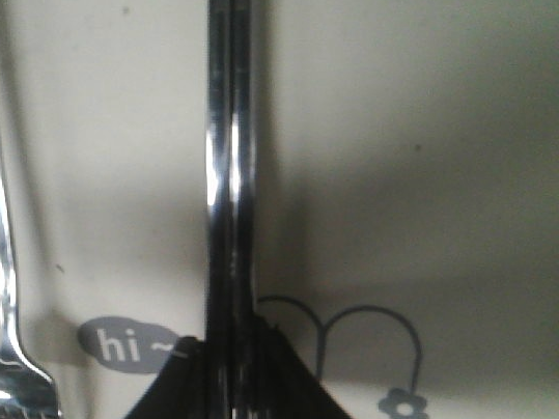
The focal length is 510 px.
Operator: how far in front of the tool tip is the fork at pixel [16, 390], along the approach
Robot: Roughly 1.2 cm
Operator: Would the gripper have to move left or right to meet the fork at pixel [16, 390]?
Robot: Left
